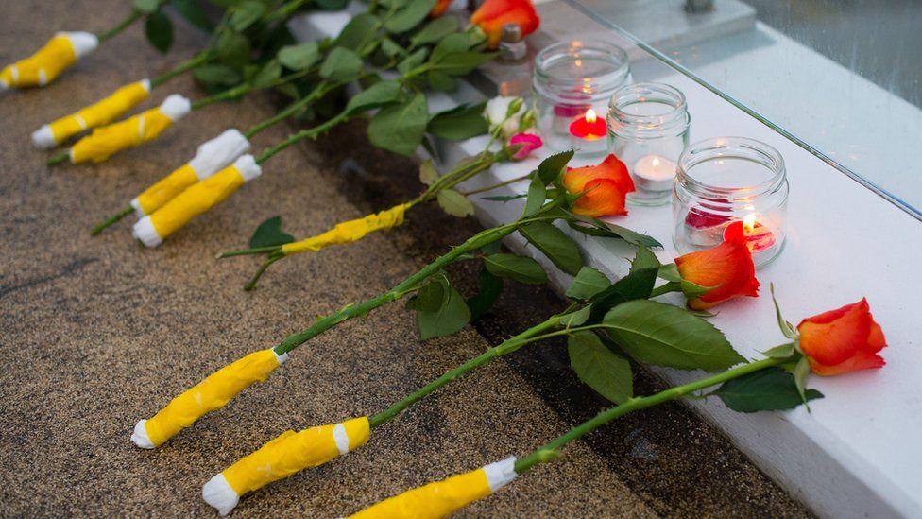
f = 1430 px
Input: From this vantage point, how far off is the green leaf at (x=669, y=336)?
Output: 93.7 centimetres.
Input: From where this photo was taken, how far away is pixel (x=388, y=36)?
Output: 135.5 centimetres.
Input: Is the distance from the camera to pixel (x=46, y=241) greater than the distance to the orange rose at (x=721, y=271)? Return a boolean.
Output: True
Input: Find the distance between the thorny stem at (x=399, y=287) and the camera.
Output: 103.6 centimetres.
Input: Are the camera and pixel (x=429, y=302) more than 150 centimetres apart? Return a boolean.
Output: False
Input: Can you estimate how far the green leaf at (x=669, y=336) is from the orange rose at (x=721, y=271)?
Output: 6.4 centimetres.
